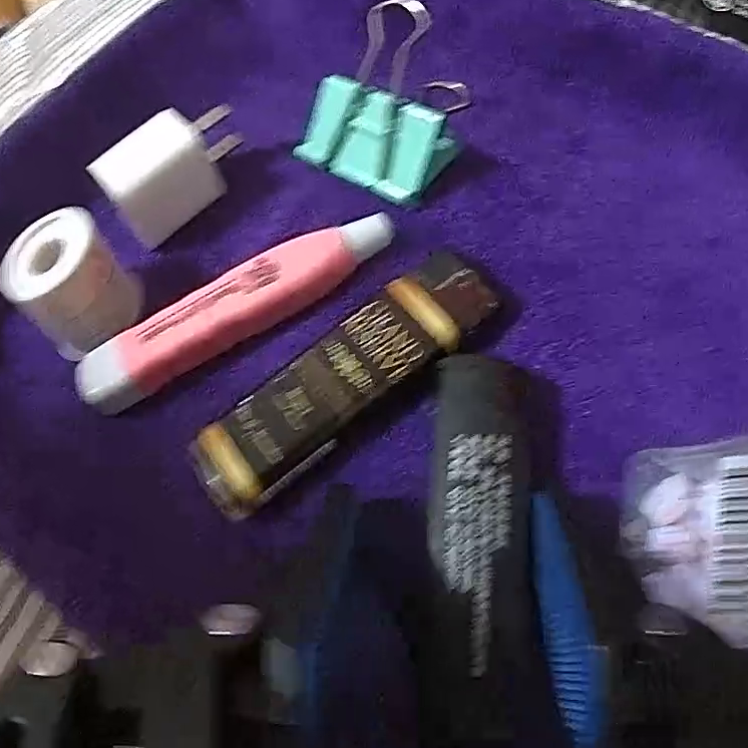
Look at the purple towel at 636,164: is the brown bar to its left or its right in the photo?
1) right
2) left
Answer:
2
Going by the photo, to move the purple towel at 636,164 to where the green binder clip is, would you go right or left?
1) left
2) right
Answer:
1
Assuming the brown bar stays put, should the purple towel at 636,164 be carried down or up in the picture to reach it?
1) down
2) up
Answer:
1
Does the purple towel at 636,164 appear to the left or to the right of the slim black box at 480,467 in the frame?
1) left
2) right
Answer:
2
